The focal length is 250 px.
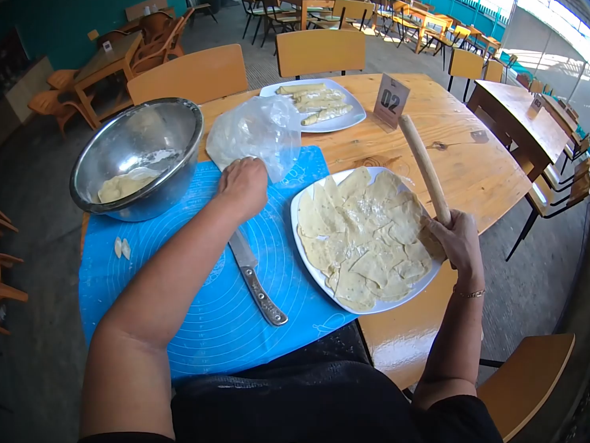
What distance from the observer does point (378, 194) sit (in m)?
0.413

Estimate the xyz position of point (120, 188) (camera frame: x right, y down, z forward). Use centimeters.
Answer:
(-30.8, -6.0, 35.1)

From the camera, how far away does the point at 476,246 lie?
0.963 ft

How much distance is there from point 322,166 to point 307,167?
0.090 ft

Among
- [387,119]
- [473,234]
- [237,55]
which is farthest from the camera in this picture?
[237,55]

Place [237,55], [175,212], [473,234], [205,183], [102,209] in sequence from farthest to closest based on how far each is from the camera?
[237,55]
[205,183]
[175,212]
[473,234]
[102,209]

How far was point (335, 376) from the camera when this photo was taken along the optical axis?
0.256m

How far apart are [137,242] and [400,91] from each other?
0.604 metres

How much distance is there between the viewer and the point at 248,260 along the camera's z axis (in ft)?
1.136

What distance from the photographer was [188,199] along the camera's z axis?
0.402m

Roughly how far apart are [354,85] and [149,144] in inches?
22.73

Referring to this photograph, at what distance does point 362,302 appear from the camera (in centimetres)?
30.8

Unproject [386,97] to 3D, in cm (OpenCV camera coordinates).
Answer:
(21.6, -28.9, 48.9)

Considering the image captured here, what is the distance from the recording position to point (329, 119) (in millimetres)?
515

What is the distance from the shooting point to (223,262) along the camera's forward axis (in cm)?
34.9

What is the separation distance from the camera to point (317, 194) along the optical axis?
39.7 centimetres

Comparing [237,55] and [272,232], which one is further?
[237,55]

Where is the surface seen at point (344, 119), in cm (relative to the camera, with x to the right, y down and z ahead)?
(11.7, -23.7, 52.6)

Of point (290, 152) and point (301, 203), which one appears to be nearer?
point (301, 203)

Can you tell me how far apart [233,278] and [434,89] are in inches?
35.08

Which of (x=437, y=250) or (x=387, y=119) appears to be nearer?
(x=437, y=250)

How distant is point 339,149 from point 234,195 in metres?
0.255

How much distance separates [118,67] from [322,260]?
2.425 m
